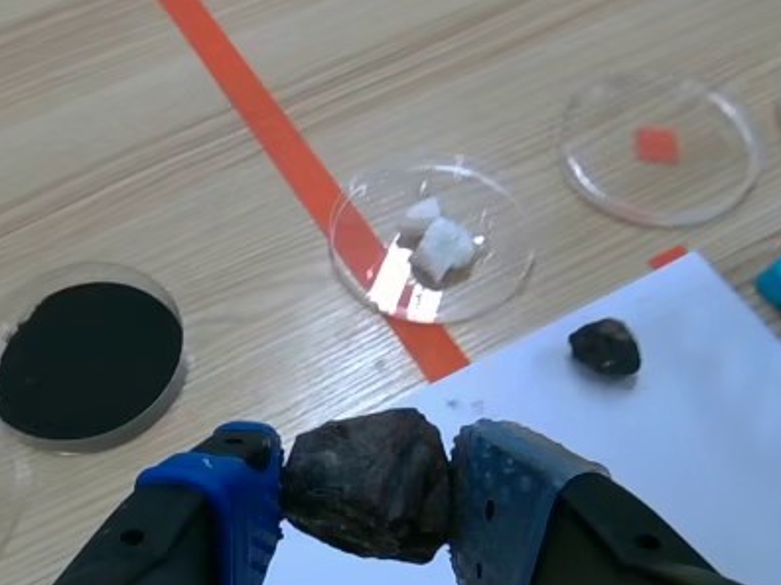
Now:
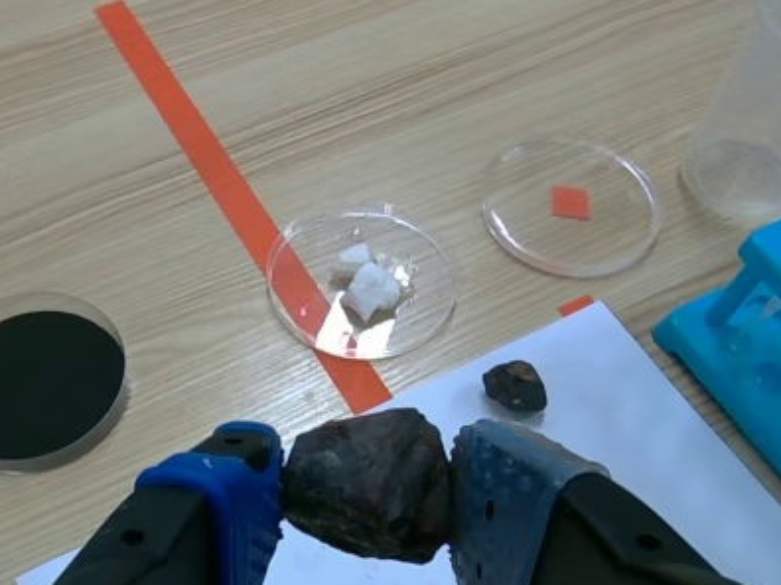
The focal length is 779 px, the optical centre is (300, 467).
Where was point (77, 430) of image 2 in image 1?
[135, 407]
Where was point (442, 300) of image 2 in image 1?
[520, 256]
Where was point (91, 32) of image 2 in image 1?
out of view
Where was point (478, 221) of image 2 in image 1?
[555, 170]
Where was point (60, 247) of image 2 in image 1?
[108, 214]
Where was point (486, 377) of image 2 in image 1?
[573, 337]
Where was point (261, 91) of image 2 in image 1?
[314, 40]
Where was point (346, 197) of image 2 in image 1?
[410, 150]
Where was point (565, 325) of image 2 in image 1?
[656, 280]
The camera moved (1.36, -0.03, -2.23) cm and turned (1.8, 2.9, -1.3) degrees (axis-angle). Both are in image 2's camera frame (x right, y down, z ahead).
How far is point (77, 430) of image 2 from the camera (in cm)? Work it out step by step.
Same point in image 1: (135, 407)
Lens distortion: small
With the camera's turn undone = (135, 407) rotated by (-1.8, -2.9, 1.3) degrees = (95, 427)
Disparity in x = 95 - 77 = 18 px
Pixels from centre = 95 - 300 = -205 px
Depth = (focal length · move right - pixels from centre · move ahead) / disparity = (779 · 1.36 - (-205) · (-2.23)) / 18 = (1059.44 - 457.15) / 18 = 602.29 / 18 = 33.5 cm
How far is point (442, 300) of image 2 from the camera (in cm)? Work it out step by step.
Same point in image 1: (520, 256)
Lens distortion: small
With the camera's turn undone = (520, 256) rotated by (-1.8, -2.9, 1.3) degrees = (481, 289)
Disparity in x = 481 - 442 = 39 px
Pixels from centre = 481 - 300 = 181 px
Depth = (focal length · move right - pixels from centre · move ahead) / disparity = (779 · 1.36 - 181 · (-2.23)) / 39 = (1059.44 - (-403.63)) / 39 = 1463.07 / 39 = 37.5 cm
